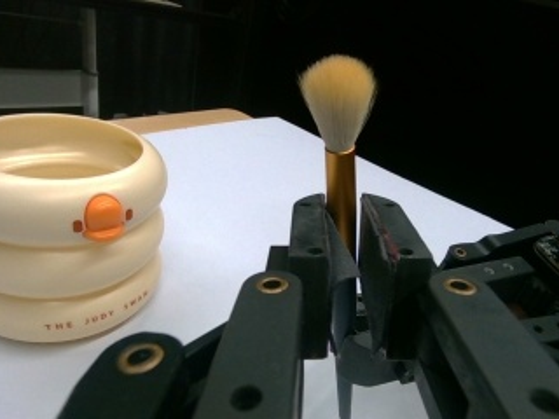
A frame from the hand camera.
depth from camera for the brush
Answer in millimeters. A rough figure will do. Format: JSON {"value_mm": 93}
